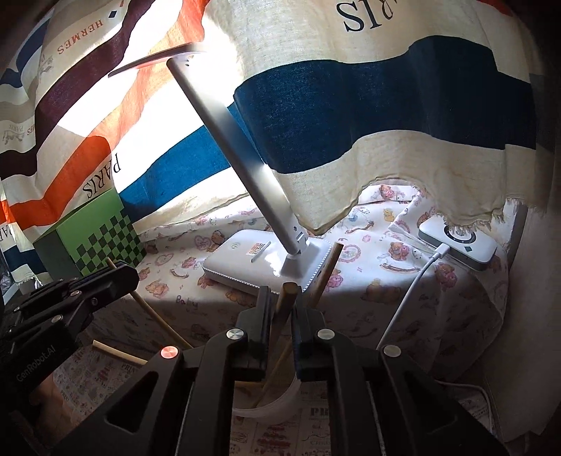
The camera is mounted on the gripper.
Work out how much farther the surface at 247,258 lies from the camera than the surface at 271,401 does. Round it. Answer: 3 inches.
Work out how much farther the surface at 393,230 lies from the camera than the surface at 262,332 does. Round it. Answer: 6 inches.
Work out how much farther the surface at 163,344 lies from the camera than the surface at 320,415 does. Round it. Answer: 4 inches.
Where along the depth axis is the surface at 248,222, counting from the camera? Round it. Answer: 11 inches.
